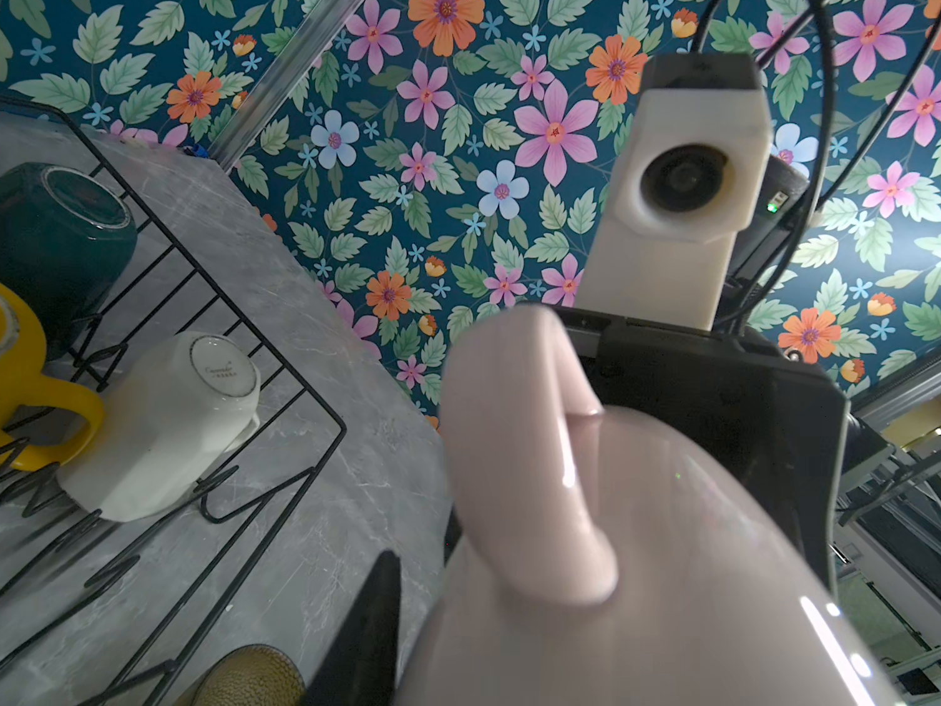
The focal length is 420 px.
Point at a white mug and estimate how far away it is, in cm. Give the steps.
Position in the image: (172, 425)
Edge pixels: (118, 383), (202, 473)
Size in the image = √((202 - 118)² + (473 - 383)²) = 123 px
Real size ≈ 7.4 cm
Depth = focal length × real size / size in the image = 420 × 7.4 / 123 = 25.3 cm
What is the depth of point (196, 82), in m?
0.60
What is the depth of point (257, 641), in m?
0.33
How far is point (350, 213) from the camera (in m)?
0.77
